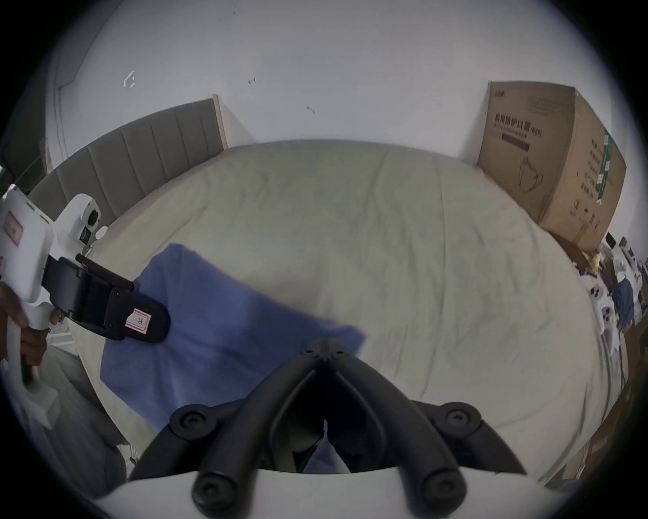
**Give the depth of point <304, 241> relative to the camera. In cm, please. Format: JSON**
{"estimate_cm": 27.7}

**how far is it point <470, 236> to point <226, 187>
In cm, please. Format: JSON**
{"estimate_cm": 57.4}

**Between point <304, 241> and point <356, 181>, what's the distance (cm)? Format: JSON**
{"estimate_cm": 24.5}

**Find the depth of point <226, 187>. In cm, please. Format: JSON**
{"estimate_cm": 45.3}

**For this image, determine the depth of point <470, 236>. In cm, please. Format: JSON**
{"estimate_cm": 28.0}

